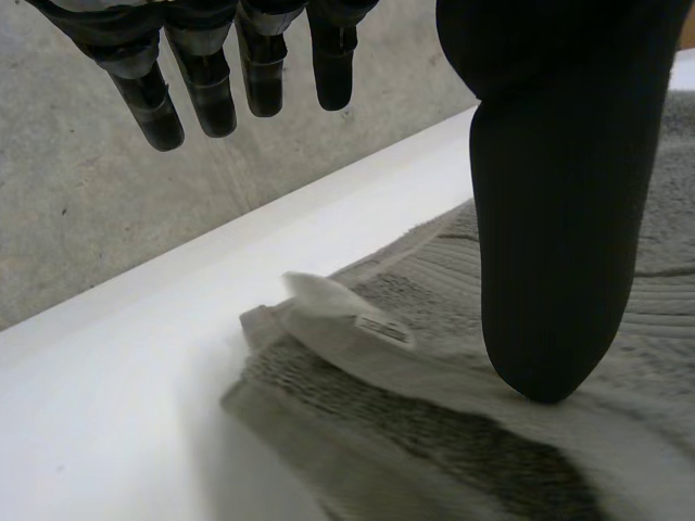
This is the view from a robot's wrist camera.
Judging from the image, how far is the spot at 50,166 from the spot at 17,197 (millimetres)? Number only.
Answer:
50
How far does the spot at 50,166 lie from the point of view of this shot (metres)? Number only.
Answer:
0.504
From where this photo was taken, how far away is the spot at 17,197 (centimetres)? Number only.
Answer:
49.4
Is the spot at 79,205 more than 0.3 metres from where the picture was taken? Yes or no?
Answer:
Yes.
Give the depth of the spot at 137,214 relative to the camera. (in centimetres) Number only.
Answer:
56.0
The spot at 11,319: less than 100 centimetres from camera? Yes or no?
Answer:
Yes.
